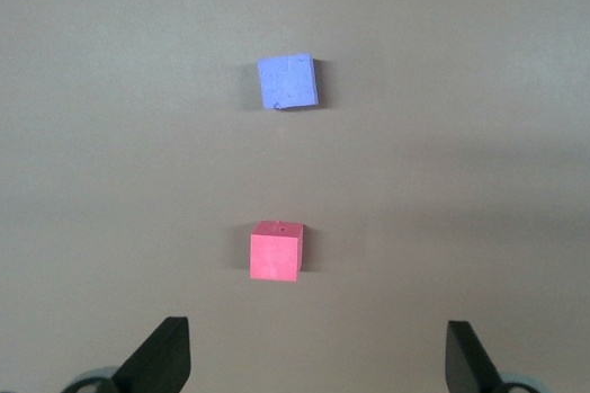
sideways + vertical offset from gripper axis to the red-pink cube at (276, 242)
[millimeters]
Go 77 millimeters left and 49 millimeters down.

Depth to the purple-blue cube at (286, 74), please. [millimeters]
Looks like 509 millimeters.

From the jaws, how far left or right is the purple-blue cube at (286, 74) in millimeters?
For the purple-blue cube at (286, 74): 60 millimeters left.

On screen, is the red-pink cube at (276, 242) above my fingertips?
Yes.

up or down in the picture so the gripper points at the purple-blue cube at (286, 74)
Up, in its own frame.

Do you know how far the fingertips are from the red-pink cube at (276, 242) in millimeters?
The gap is 390 millimeters.

